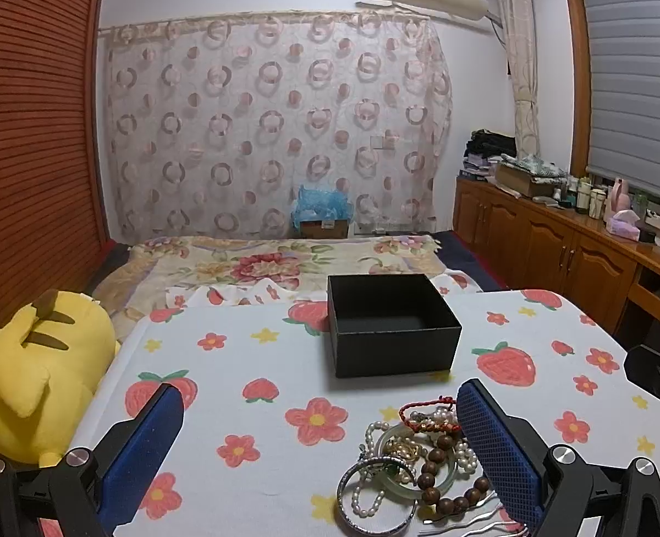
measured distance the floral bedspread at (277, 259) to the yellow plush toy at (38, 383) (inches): 41
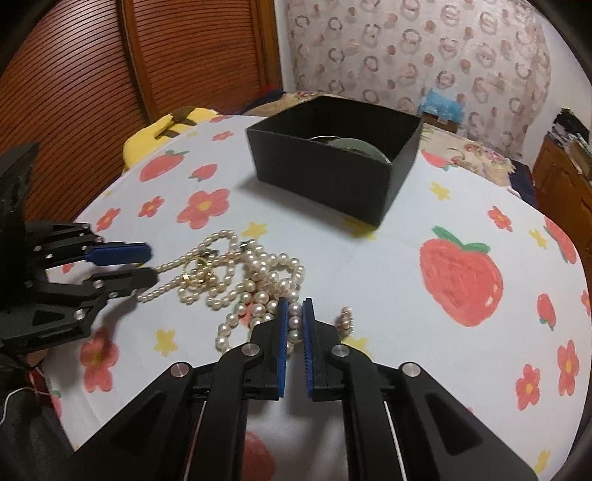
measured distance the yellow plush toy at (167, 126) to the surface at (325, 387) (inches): 30
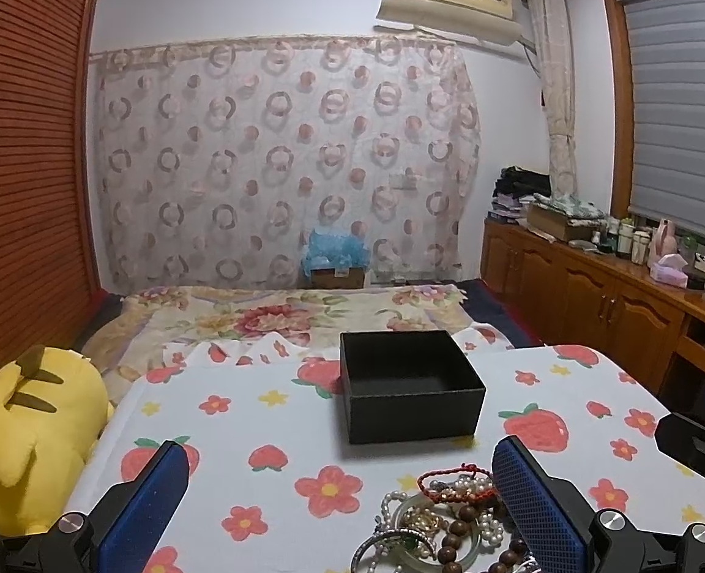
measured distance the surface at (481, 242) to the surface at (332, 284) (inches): 42
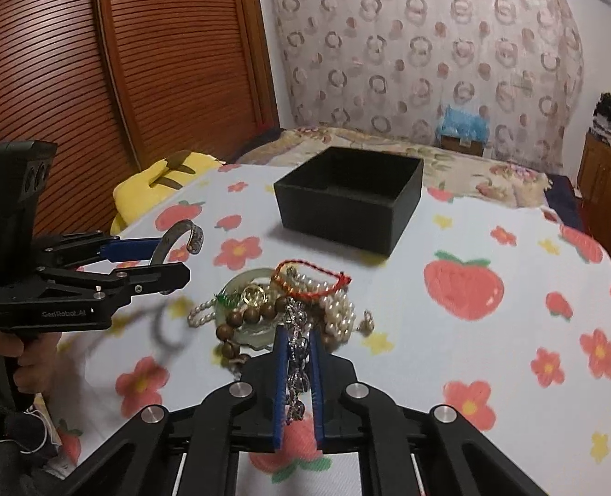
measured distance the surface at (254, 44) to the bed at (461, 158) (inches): 45
